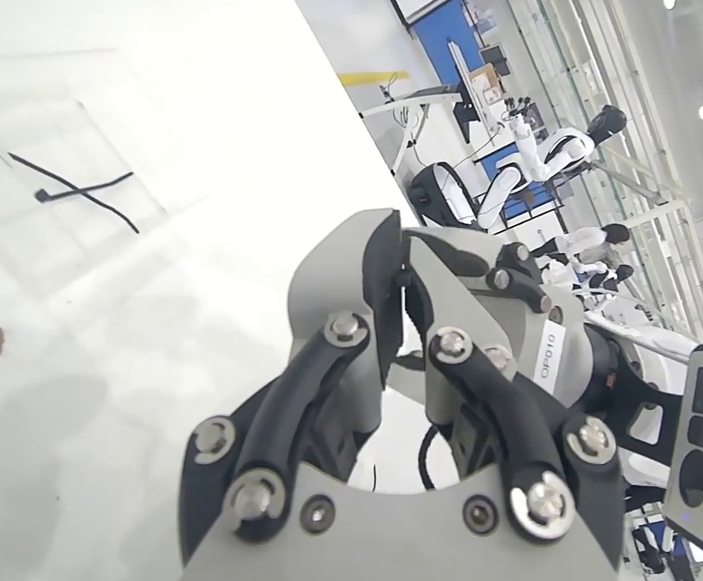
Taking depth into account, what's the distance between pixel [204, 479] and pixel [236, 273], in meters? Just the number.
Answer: 0.229
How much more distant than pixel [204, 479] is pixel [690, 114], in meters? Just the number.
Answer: 4.138
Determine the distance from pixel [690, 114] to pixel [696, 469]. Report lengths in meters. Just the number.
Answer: 6.363
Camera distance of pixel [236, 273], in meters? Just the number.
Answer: 0.292
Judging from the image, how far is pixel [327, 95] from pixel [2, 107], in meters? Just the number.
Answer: 0.419
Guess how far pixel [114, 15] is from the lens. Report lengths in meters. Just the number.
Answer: 0.267
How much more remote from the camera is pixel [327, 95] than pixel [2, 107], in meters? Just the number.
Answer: 0.346
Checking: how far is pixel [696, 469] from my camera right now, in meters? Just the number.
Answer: 0.120
